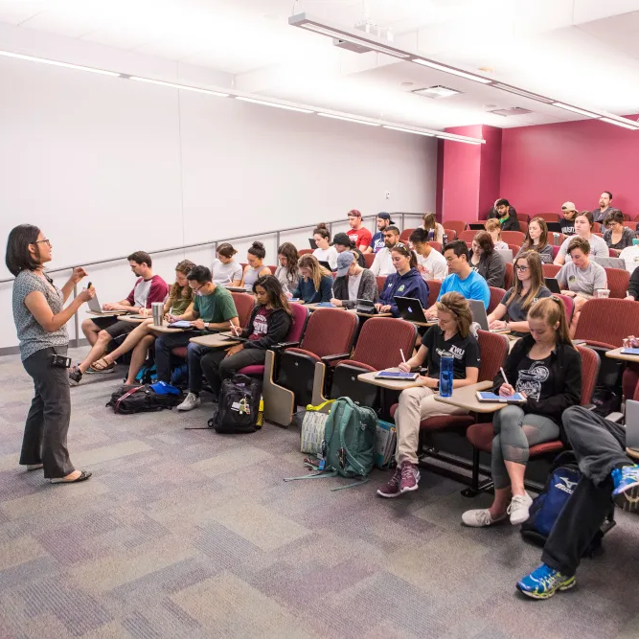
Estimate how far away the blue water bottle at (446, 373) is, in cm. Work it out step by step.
Opposite edges: (446, 350), (446, 397)
Real span ≈ 24.3 cm
Span in pixels = 397 - 350 = 47 px
Focal length ≈ 640 px
Distance from the camera = focal length × real span / span in pixels = 640 × 24.3 / 47 = 330.9 cm
